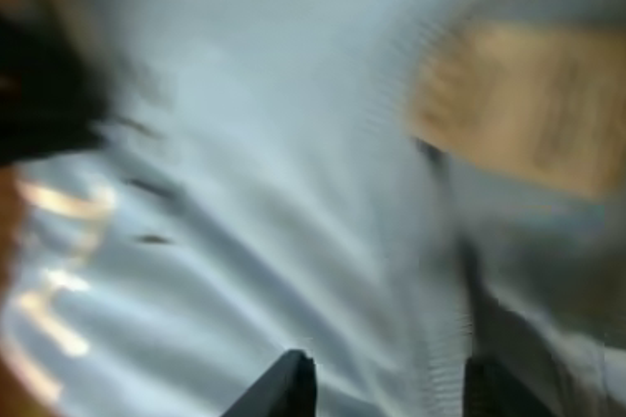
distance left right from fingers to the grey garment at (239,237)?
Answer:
Left 4.2 centimetres.
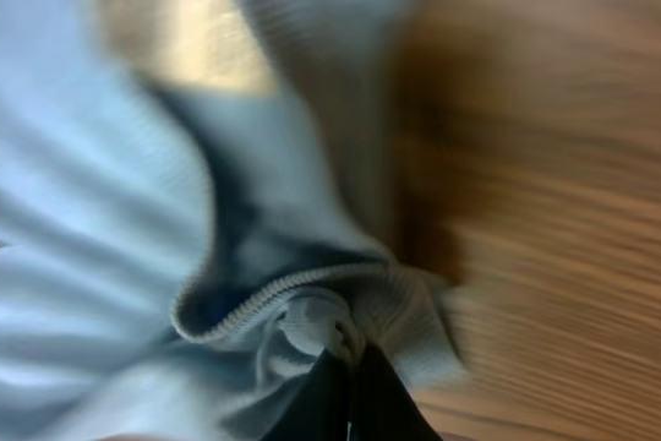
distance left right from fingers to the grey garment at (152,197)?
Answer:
Left 5.9 centimetres.
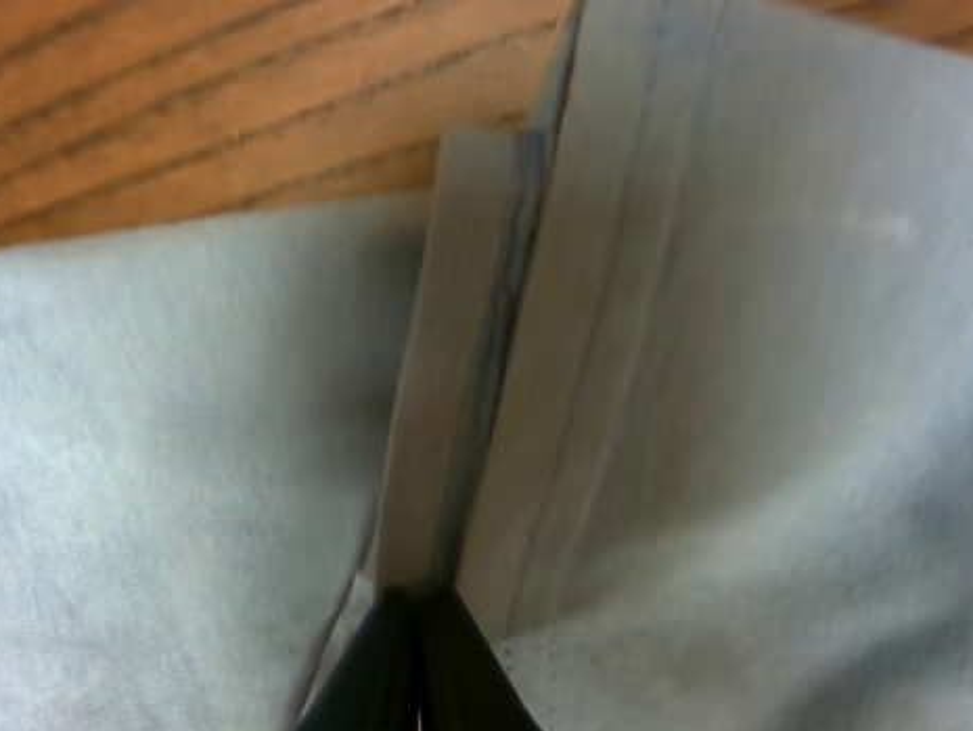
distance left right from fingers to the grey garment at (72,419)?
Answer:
Left 6.1 centimetres.
